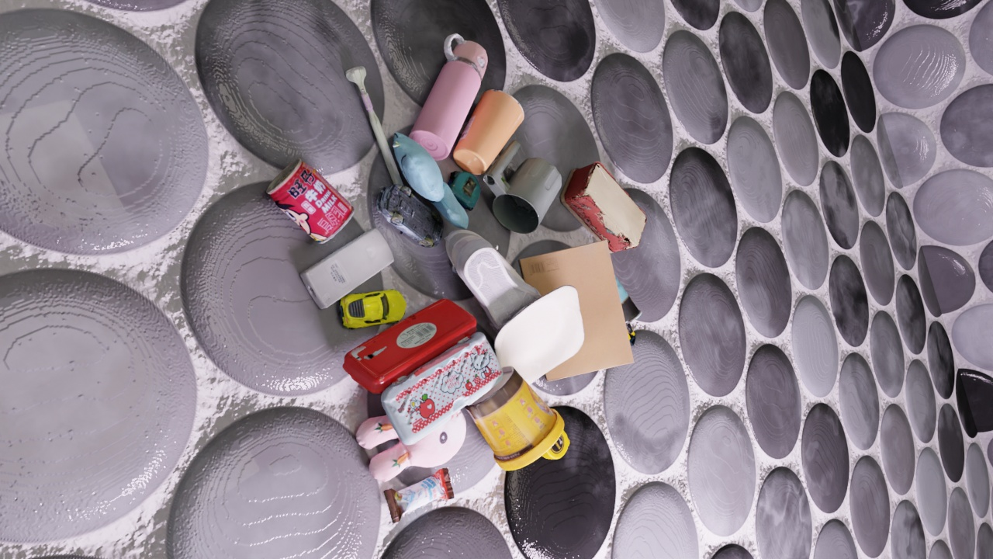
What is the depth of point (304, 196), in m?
0.873
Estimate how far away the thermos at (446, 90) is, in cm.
108.6
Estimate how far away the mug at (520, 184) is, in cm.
115.8
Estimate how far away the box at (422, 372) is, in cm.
96.7
